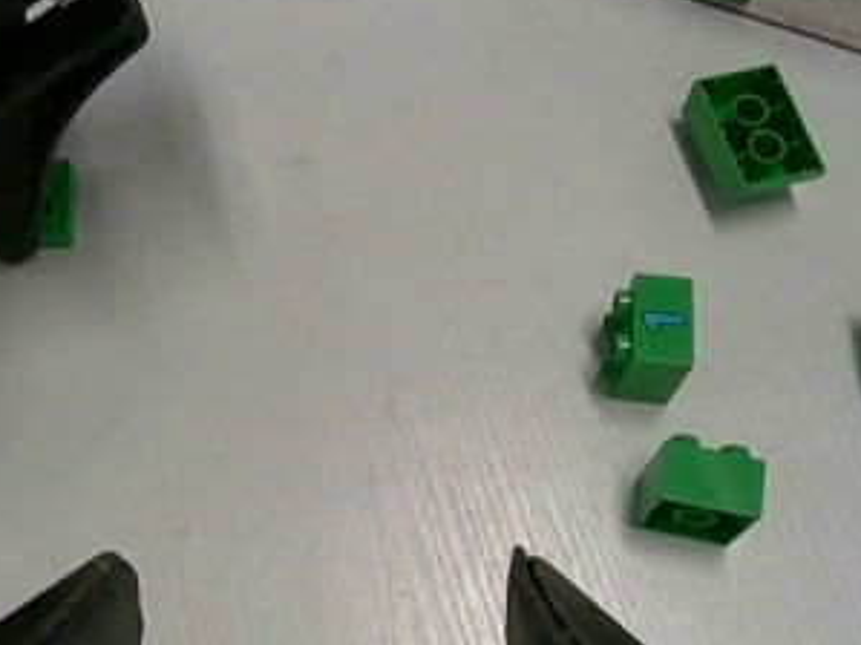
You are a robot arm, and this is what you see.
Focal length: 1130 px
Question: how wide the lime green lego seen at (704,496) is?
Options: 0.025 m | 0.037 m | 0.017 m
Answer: 0.037 m

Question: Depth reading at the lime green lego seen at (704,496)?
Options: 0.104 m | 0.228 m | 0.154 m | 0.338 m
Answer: 0.338 m

